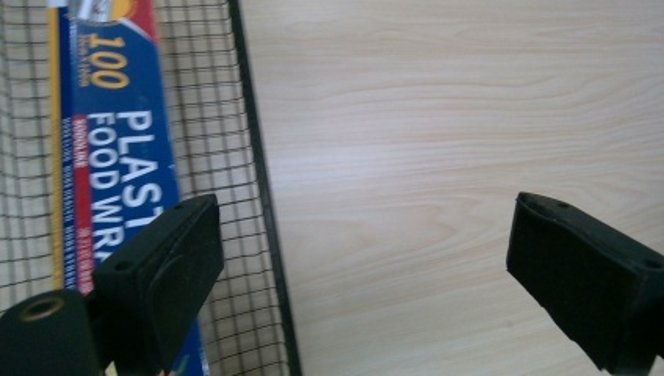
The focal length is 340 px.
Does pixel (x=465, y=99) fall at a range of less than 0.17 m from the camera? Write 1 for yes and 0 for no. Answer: 0
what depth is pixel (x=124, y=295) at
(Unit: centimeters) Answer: 6.0 cm.
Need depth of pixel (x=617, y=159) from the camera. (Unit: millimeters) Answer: 359 mm.
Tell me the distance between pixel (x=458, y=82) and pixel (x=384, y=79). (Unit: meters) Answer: 0.075 m.
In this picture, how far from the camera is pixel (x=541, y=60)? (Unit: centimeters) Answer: 35.0 cm.
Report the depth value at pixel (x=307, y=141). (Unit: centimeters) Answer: 27.1 cm.
